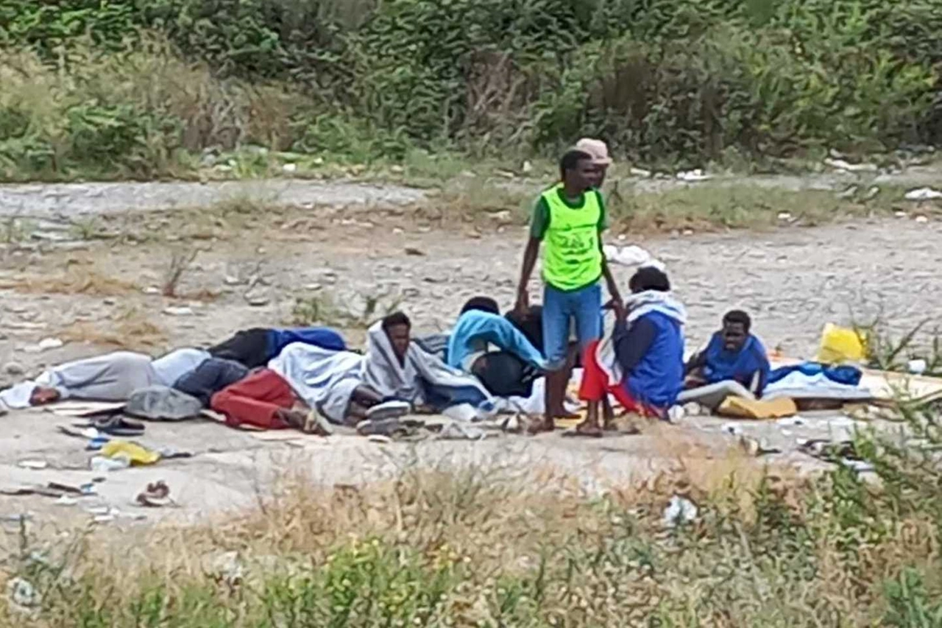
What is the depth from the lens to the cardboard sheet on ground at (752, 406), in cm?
1574.3
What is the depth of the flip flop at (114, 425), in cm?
1447.9
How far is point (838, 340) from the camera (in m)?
17.835
